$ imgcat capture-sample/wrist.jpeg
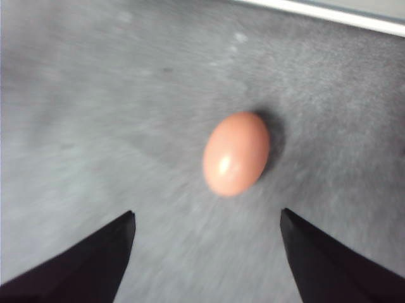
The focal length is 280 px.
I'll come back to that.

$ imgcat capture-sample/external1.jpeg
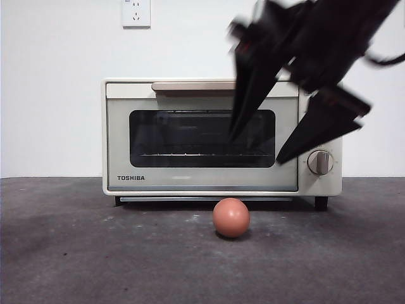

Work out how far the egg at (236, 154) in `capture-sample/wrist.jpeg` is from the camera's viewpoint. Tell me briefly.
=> Roughly 18.7 cm from the viewpoint.
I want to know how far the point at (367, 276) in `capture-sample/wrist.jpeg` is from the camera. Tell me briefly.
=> 7.2 cm.
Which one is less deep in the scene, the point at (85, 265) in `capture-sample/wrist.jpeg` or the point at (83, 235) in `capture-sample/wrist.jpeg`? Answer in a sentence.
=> The point at (85, 265) in `capture-sample/wrist.jpeg` is closer.
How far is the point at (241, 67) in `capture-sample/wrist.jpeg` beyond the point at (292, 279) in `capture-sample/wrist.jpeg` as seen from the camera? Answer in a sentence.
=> It's 3.7 cm deeper.
